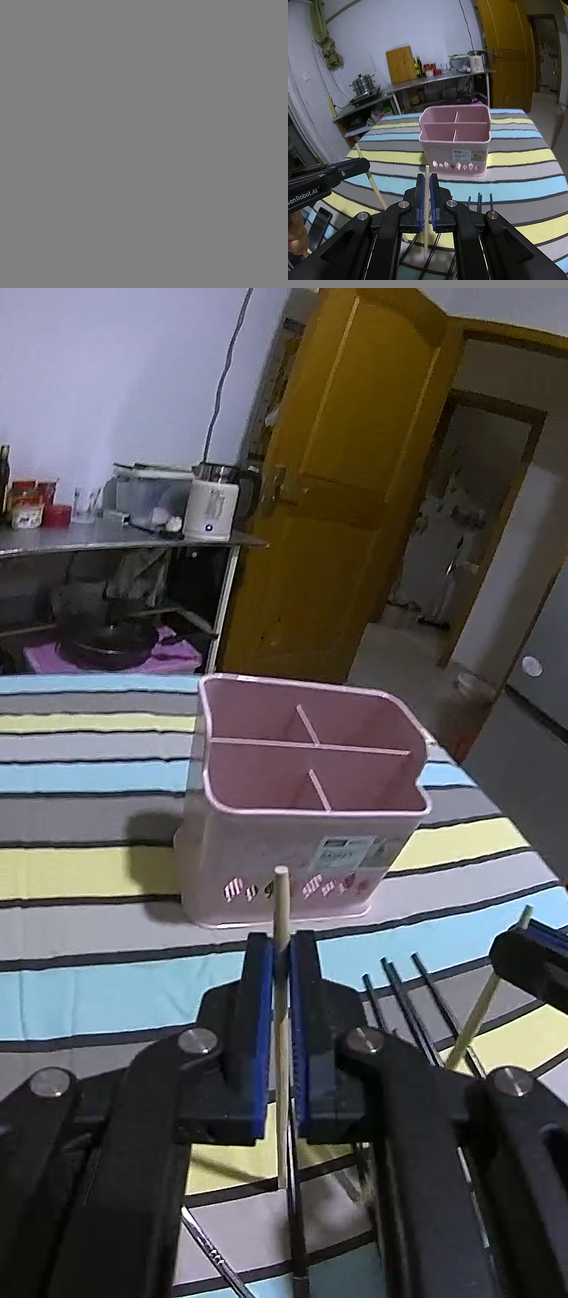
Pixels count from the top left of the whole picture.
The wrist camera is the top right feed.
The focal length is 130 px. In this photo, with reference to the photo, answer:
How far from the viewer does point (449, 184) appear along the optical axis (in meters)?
0.290

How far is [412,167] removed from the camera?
1.191 feet

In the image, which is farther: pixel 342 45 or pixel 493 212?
pixel 342 45

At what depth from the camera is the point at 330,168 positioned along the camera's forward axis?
0.357 ft

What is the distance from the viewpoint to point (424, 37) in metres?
1.263

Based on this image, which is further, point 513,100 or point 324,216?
point 513,100

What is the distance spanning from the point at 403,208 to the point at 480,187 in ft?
0.791

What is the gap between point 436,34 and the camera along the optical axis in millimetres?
1248

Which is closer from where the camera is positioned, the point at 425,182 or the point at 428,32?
the point at 425,182

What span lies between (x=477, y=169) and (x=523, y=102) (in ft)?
6.396

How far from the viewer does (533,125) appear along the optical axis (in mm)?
387

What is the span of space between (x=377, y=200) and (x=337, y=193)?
0.570 ft

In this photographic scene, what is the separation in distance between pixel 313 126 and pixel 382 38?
126.0cm

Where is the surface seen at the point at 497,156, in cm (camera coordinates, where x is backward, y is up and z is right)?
(-32.1, -4.3, 18.7)

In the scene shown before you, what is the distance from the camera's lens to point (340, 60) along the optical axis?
1.176m

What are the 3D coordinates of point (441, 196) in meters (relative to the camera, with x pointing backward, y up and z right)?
(-0.088, -0.040, 0.010)

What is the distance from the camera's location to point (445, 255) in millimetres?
169
